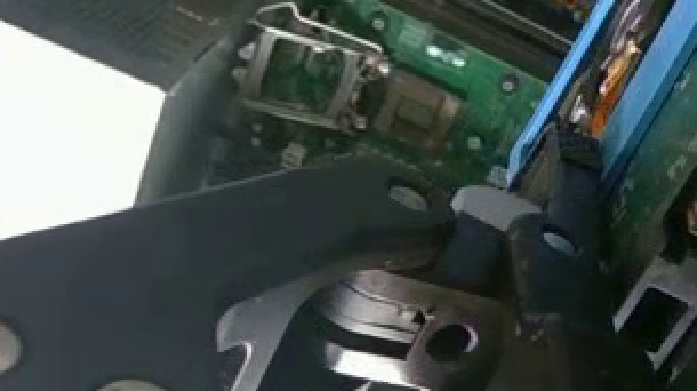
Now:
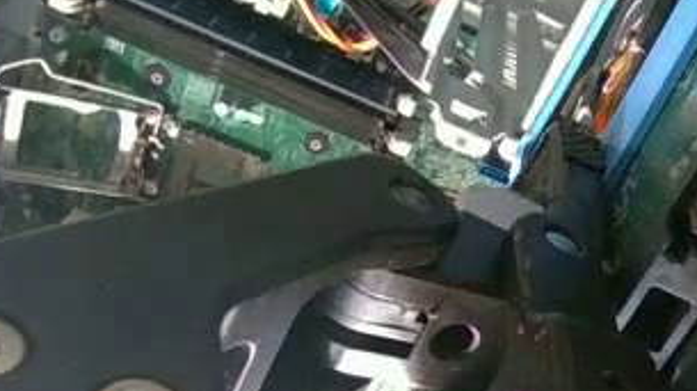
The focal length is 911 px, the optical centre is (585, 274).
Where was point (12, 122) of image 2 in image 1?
[262, 57]
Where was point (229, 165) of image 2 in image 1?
[431, 104]
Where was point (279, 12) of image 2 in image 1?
out of view
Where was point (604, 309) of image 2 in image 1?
on the gripper
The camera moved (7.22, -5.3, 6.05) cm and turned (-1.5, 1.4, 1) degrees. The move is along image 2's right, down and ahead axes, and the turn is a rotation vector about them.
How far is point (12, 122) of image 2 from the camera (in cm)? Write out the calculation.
Same point in image 1: (262, 57)
Lens distortion: too large to triangulate
Estimated depth ≈ 39.1 cm
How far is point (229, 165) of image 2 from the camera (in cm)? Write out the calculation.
Same point in image 1: (431, 104)
Lens distortion: small
With the camera's turn undone = (431, 104) rotated by (1.5, -1.4, -1) degrees = (404, 81)
Disparity in x = 404 - 229 = 175 px
Pixels from centre = 404 - 585 = -181 px
Depth = (focal length × move right - pixels from centre × move ahead) / disparity = (911 × 7.22 - (-181) × 6.05) / 175 = (6577.42 - (-1095.05)) / 175 = 7672.47 / 175 = 43.8 cm
